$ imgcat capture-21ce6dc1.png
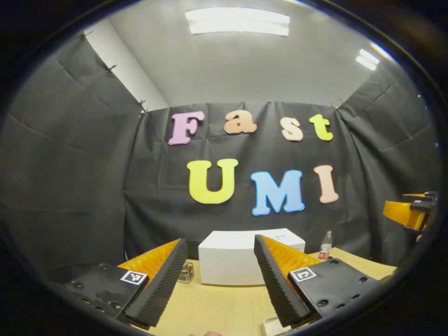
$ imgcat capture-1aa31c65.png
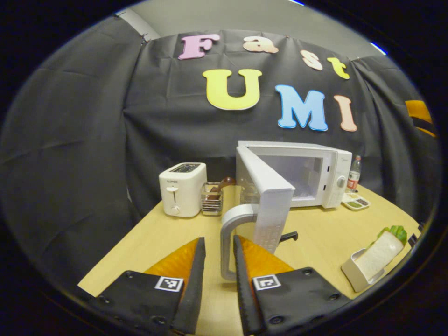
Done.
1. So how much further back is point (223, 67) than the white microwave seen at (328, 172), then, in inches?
10.1 inches.
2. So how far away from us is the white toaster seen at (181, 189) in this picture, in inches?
18.6 inches.
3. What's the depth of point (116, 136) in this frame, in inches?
26.3 inches.
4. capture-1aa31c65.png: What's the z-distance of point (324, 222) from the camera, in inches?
16.4 inches.
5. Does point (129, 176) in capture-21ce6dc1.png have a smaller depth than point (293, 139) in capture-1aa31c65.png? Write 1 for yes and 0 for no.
0
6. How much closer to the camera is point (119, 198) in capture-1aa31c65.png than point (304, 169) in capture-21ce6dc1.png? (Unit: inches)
12.3 inches.
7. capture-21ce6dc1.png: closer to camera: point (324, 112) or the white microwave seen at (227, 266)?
The white microwave seen at (227, 266).
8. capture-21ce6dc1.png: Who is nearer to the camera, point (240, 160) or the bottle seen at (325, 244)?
The bottle seen at (325, 244).
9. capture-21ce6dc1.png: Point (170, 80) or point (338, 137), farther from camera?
Point (170, 80).
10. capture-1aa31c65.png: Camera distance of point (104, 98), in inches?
20.4 inches.
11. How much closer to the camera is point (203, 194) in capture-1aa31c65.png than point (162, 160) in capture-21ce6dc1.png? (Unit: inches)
21.7 inches.
